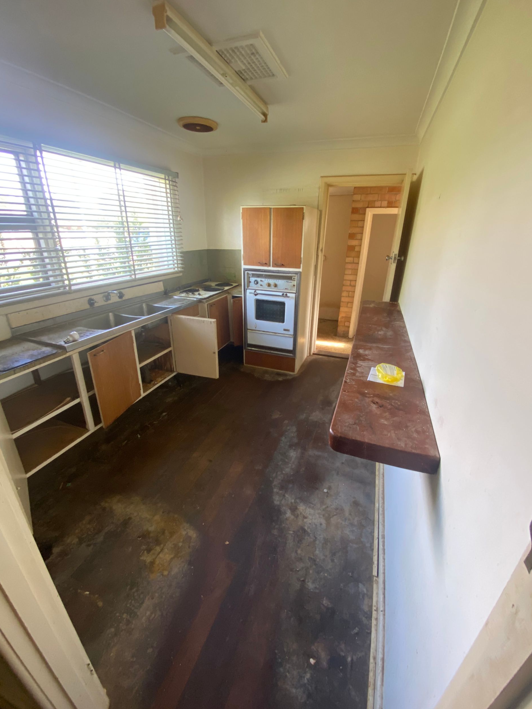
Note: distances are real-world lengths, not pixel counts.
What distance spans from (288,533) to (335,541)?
262 mm

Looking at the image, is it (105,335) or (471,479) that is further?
(105,335)

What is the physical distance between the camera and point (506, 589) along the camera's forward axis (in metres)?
0.37

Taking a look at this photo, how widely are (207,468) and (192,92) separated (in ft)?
8.80

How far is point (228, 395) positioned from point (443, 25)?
2851 millimetres

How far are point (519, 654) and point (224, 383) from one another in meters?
3.00

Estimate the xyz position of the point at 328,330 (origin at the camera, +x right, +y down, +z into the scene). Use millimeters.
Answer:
(1107, -432, 5097)

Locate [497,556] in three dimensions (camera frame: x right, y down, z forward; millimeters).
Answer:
(350, 305, 441)

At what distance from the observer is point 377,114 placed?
2.36 metres

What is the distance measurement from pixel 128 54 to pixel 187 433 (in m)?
2.49

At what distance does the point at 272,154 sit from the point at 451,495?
12.4 ft

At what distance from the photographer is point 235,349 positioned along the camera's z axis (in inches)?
161

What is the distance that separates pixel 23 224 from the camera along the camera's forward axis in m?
1.96

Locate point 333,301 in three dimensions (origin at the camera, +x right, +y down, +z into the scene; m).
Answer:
(1.29, -1.02, 5.54)

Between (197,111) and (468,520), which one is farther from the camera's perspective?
(197,111)

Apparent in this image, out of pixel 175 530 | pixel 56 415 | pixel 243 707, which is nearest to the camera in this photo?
pixel 243 707

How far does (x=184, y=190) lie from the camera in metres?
3.49

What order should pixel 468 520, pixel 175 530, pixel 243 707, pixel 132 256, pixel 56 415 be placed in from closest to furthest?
pixel 468 520 < pixel 243 707 < pixel 175 530 < pixel 56 415 < pixel 132 256

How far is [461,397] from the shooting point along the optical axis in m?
0.73

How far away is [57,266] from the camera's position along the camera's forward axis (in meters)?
2.24

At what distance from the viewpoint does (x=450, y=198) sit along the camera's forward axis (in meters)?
1.18

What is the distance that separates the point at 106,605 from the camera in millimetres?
1339

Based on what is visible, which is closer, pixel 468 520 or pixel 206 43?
pixel 468 520
